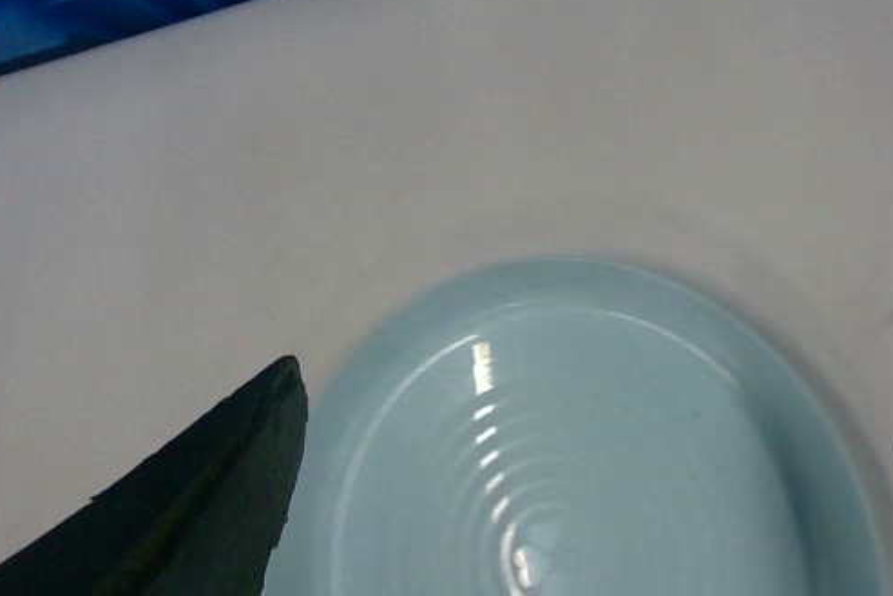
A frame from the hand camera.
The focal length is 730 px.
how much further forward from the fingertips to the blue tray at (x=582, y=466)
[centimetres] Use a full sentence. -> The blue tray at (x=582, y=466) lies ahead of the gripper tips, along the gripper axis, by 8.6 centimetres.
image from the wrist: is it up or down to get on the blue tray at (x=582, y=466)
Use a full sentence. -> Pointing the TCP at the blue tray at (x=582, y=466) means moving it in the image down.
